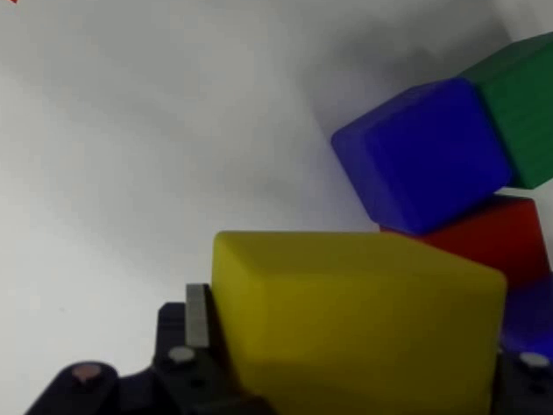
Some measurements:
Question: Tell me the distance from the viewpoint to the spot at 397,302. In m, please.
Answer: I'd estimate 0.119 m.

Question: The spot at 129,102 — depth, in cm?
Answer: Close to 27.4 cm.

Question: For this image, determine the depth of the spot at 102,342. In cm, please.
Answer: Looks like 28.1 cm.

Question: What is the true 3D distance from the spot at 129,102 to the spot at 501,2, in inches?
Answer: Close to 7.2 in.

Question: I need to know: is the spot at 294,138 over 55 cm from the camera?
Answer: no

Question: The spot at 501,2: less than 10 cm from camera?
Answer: no

